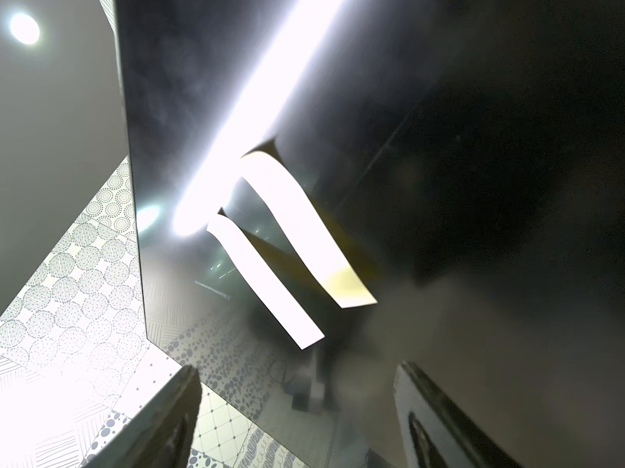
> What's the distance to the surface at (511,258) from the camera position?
approx. 8.2 centimetres
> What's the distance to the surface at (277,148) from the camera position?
approx. 9.2 centimetres
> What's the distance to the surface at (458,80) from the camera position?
approx. 6.2 centimetres
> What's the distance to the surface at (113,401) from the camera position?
approx. 64.5 centimetres
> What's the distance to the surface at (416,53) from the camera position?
approx. 6.2 centimetres
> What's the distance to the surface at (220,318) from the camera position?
approx. 20.1 centimetres
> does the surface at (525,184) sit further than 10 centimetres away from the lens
nope
